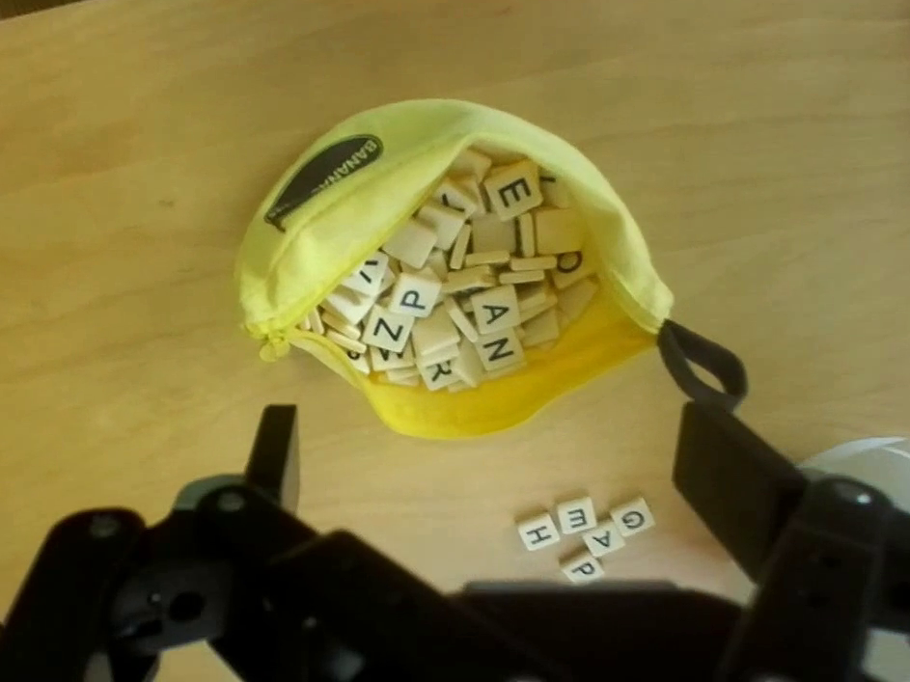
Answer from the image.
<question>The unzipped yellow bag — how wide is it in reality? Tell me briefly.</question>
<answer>That'd be about 148mm.</answer>
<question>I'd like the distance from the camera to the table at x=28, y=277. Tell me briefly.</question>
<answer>Looks like 316mm.</answer>
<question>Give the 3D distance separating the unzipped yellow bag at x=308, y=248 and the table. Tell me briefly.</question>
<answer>Roughly 139mm in a straight line.</answer>
